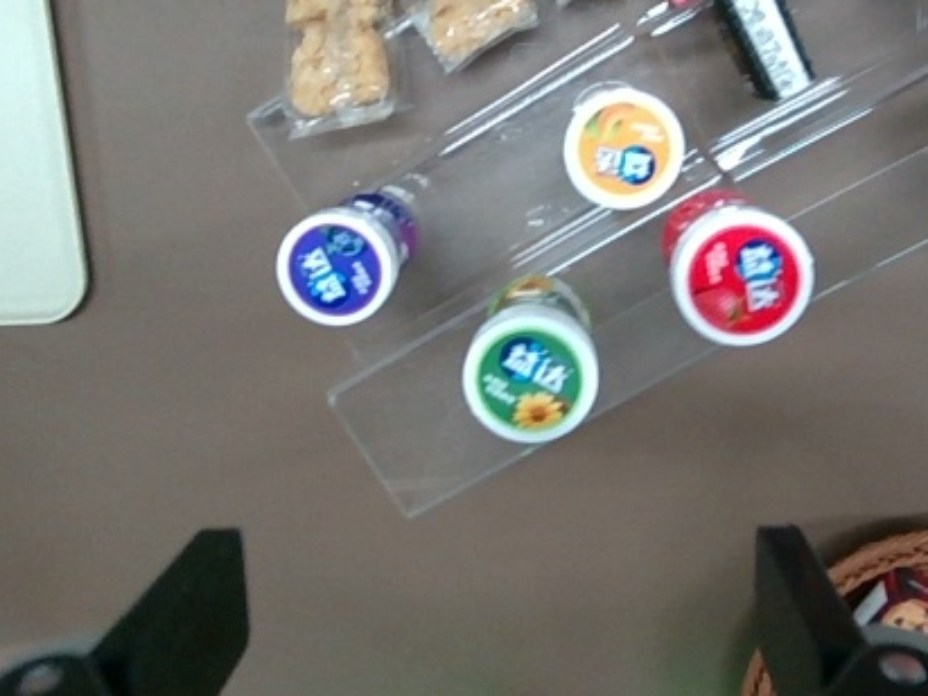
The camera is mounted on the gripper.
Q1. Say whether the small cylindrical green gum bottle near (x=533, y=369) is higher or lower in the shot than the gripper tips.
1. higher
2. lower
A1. 1. higher

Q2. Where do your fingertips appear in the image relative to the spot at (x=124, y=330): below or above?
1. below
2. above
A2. 1. below

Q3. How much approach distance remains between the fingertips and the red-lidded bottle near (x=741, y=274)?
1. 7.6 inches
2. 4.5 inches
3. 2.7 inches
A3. 1. 7.6 inches

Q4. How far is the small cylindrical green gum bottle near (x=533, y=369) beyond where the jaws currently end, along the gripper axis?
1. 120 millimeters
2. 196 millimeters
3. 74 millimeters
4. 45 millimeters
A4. 2. 196 millimeters

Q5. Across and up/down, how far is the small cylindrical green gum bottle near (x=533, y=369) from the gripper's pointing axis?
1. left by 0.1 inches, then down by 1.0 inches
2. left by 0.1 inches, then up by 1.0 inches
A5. 1. left by 0.1 inches, then down by 1.0 inches

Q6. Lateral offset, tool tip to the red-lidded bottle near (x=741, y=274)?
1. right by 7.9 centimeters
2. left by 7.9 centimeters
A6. 1. right by 7.9 centimeters

